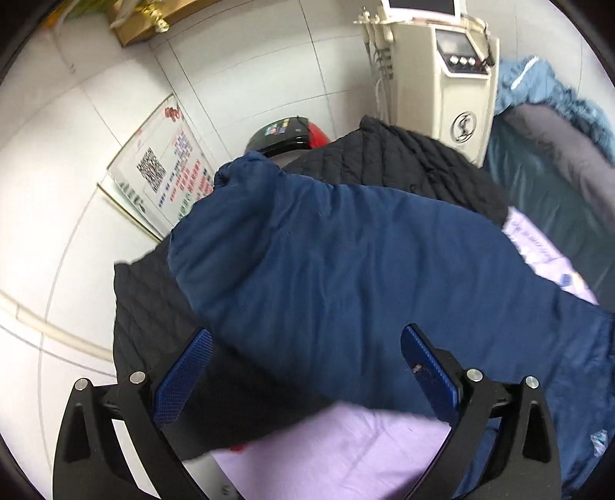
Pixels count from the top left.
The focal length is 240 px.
### Find the depth of the large navy jacket at (345, 262). (Unit: centimetres)
It's about 18.4 cm away.

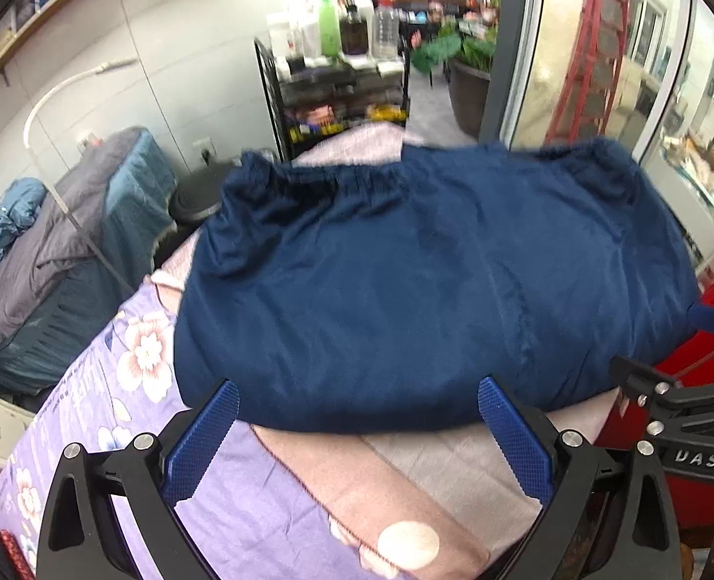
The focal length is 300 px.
### Find the depth of the spot at pixel (305, 388). (Unit: centimetres)
It's about 19.1 cm away.

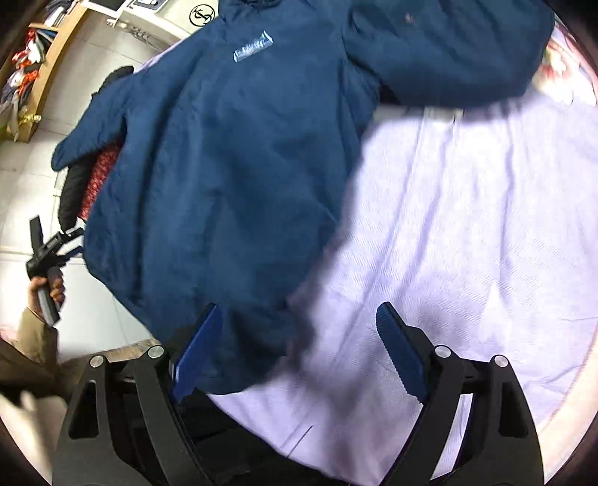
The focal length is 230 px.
### Find the depth of the spot at pixel (351, 108). (Unit: centimetres)
It's about 15.9 cm away.

